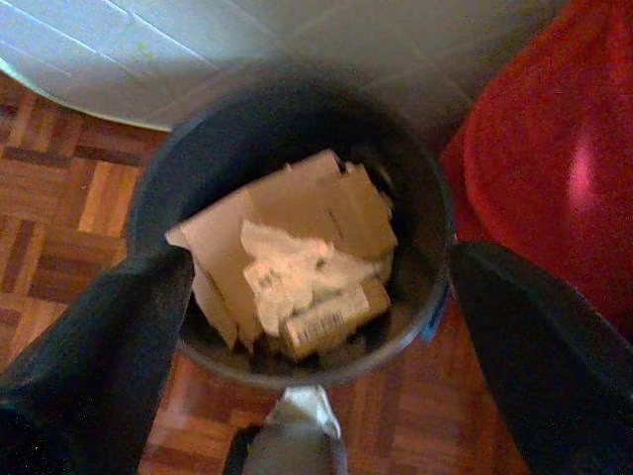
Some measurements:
distance from camera to the small labelled tube seen at (331, 318)?
416 mm.
distance from camera to pixel (605, 331)?
63 mm.
distance from camera to the dark round bin seen at (159, 177)?
395 mm.
distance from camera to pixel (466, 448)?
598 mm.
distance from camera to pixel (58, 15)?
437 mm.
distance from camera to pixel (343, 217)?
446 mm.
